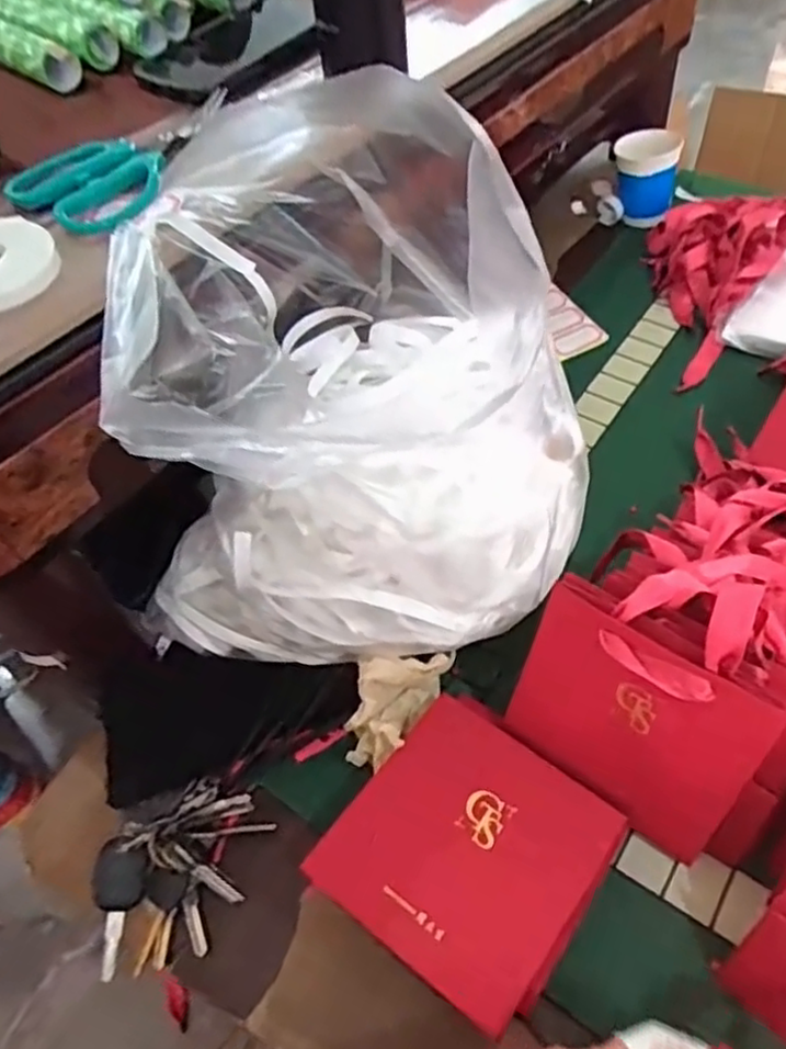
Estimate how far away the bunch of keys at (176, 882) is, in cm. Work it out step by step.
Endpoints: (103, 929), (277, 825)
Physical size ~ 12.8 cm
Size in the image = sqrt((277 - 103)**2 + (929 - 825)**2) = 203 px
Focal length ~ 750 px
Distance from the camera = focal length * physical size / size in the image = 750 * 12.8 / 203 = 47.3 cm
